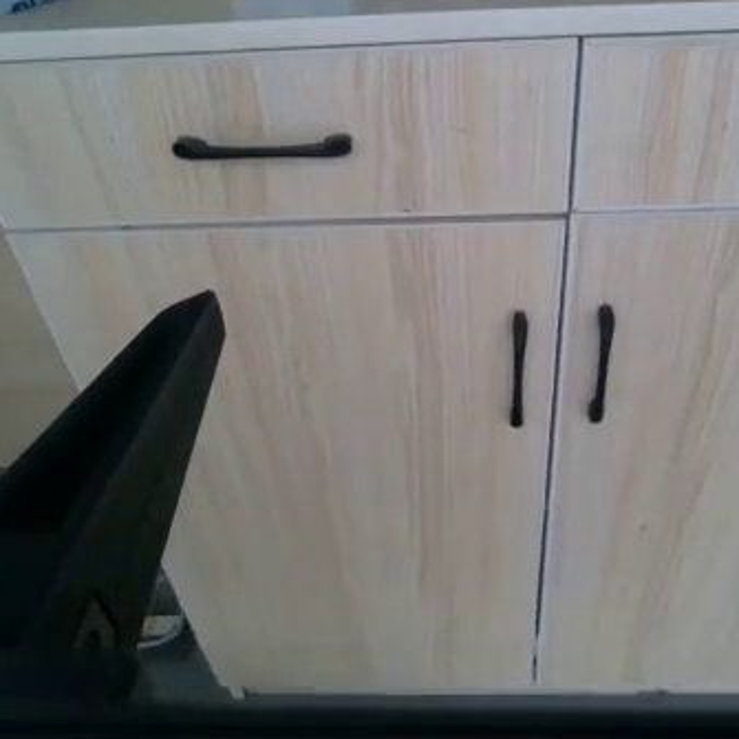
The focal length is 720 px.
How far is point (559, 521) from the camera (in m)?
0.76
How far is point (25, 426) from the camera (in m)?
1.32
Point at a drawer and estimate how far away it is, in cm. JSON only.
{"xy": [453, 113], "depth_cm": 48.3}
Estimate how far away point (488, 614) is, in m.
0.87
